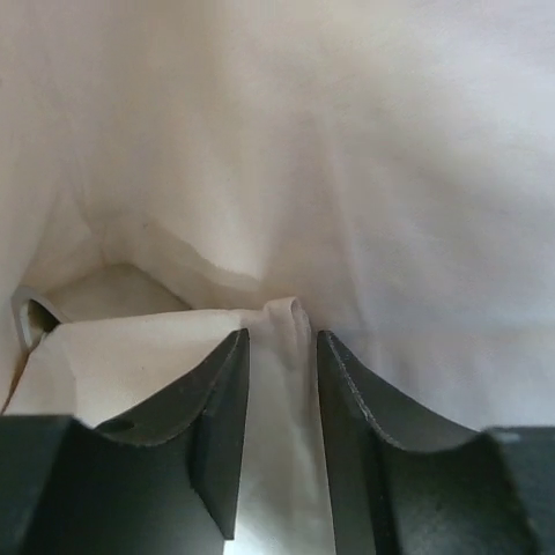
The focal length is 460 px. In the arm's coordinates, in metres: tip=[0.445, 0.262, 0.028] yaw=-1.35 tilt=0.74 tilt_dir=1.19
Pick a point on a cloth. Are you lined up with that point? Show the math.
Cloth: pixel (422, 168)
Going straight down, the gripper lands at: (282, 339)
Offset right in the image ~ 0.037 m
Offset up in the image ~ 0.060 m
Image right, in the arm's axes = (cos(yaw), sin(yaw)) = (cos(-1.35), sin(-1.35)) = (0.219, -0.976)
Image up, in the arm's axes = (-sin(yaw), cos(yaw)) = (0.976, 0.219)
Move = offset right * image right + offset up * image up = 0.037 * (0.219, -0.976) + 0.060 * (0.976, 0.219) = (0.067, -0.023) m
Target = tip + move = (0.445, 0.262) + (0.067, -0.023) = (0.512, 0.239) m
Distance to move = sqrt(0.067**2 + (-0.023)**2) = 0.071 m
Lined up (within 0.02 m)? 0.071 >= 0.02, so no
